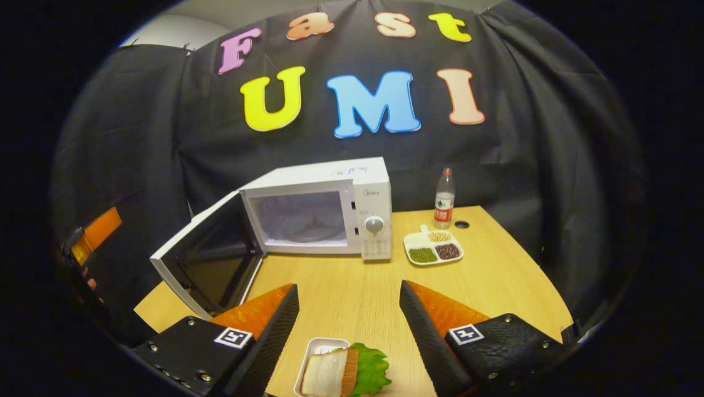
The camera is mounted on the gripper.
Prompt: the depth at pixel (436, 92)? Roughly is fine.
Response: 25 inches

Prompt: Which has the larger distance to the camera, pixel (371, 209) or pixel (327, 59)?
Response: pixel (327, 59)

Prompt: How far is pixel (460, 110) from me, looking through this camera? Roughly is fine.
Response: 25 inches

Prompt: what is distance of pixel (345, 333) to the camera
Roughly is fine.
Response: 12 inches

Prompt: Pixel (191, 160) or pixel (237, 101), which one's closer?
Response: pixel (237, 101)

Prompt: need distance pixel (371, 209) to pixel (191, 160)
Roughly is fine.
Response: 41 inches

